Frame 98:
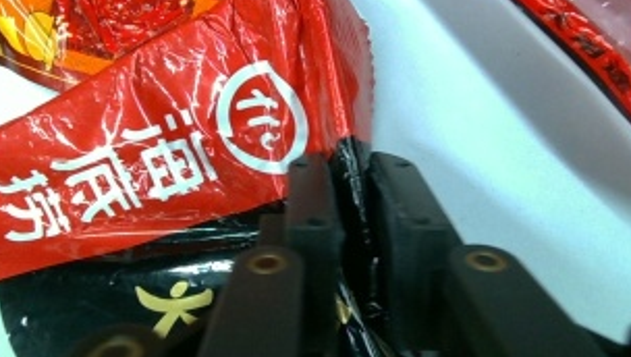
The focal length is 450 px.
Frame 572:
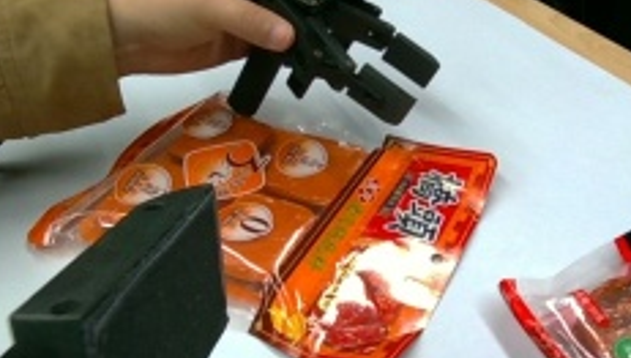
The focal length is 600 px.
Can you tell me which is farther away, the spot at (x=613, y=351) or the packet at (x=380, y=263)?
the packet at (x=380, y=263)
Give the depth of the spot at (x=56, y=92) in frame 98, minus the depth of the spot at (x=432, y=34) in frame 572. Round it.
-17 inches
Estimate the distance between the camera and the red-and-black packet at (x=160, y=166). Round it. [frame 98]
4 inches
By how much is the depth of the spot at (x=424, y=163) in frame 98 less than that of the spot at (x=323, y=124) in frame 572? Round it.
14 inches
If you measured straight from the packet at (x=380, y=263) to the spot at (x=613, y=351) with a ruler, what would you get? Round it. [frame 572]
5 inches
